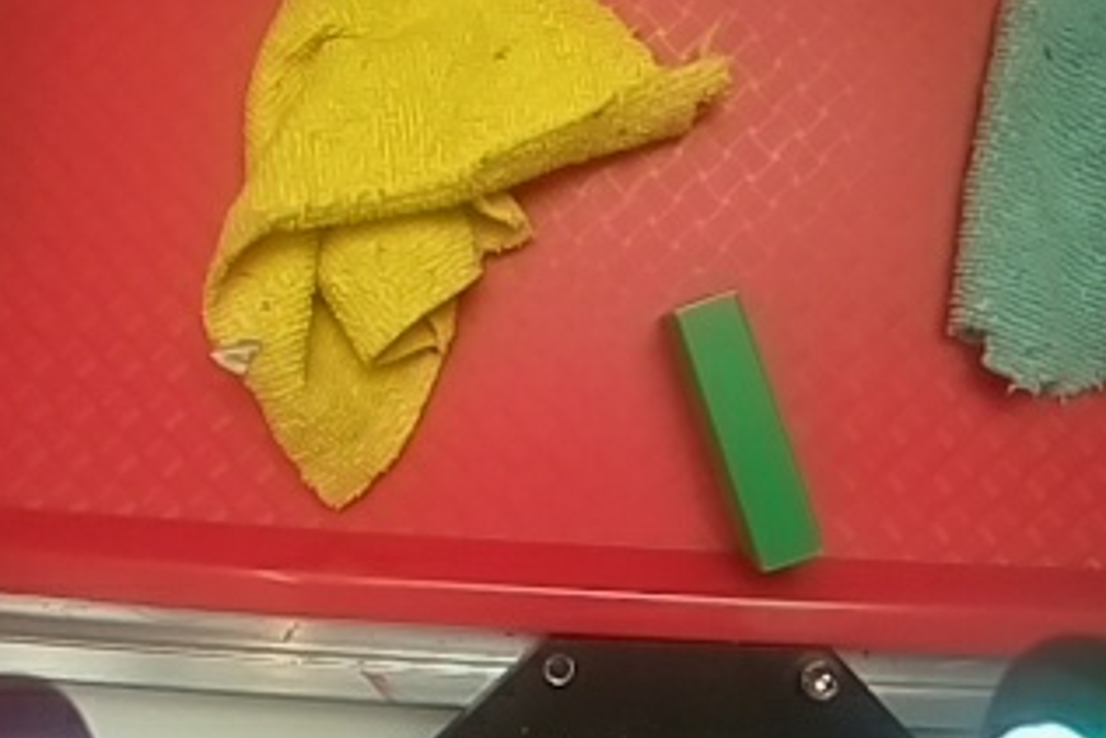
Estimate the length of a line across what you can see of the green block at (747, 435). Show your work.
Real size ≈ 6.1 cm
Edge pixels: (701, 303), (793, 568)
Size in the image = √((793 − 701)² + (568 − 303)²) = 281 px
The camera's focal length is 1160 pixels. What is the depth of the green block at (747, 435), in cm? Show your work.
Depth = focal length × real size ÷ size in the image = 1160 × 6.1 ÷ 281 = 25.2 cm
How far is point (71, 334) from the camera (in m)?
0.292
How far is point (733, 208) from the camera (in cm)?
28.2
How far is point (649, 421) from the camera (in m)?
0.281
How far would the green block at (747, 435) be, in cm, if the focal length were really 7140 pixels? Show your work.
Depth = focal length × real size ÷ size in the image = 7140 × 6.1 ÷ 281 = 155.0 cm
